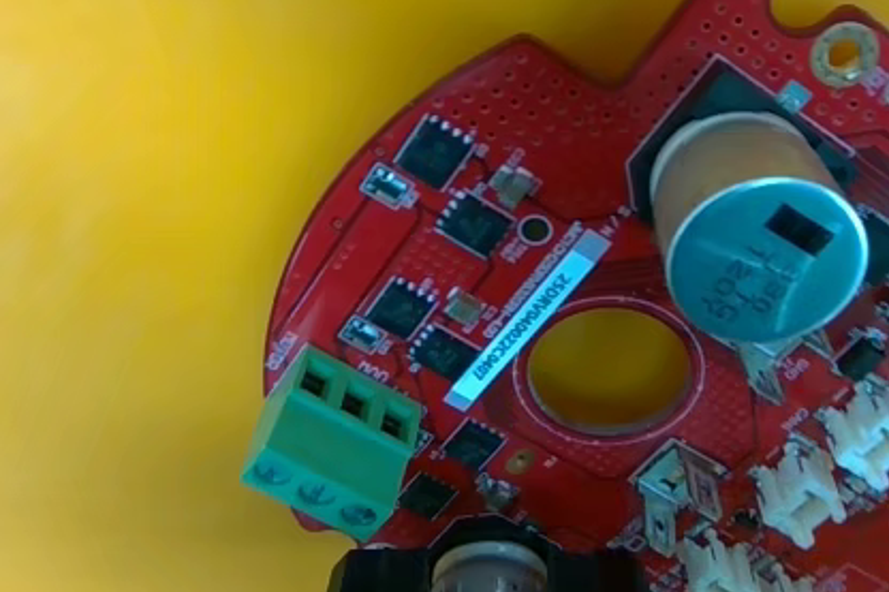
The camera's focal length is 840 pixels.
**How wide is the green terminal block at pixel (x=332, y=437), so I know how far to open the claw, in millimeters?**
16

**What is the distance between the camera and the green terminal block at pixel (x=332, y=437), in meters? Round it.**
0.09

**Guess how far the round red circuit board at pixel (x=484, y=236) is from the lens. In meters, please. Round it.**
0.09

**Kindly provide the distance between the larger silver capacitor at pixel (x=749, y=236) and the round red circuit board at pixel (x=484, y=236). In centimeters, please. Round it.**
3

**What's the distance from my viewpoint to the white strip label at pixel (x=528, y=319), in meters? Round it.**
0.09

